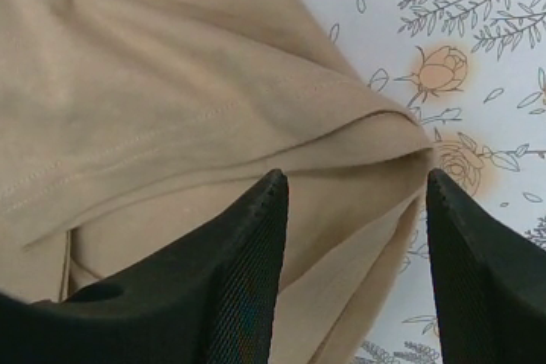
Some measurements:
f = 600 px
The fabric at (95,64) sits 21 centimeters from the camera.
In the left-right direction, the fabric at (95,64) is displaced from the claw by 9 centimeters to the left.
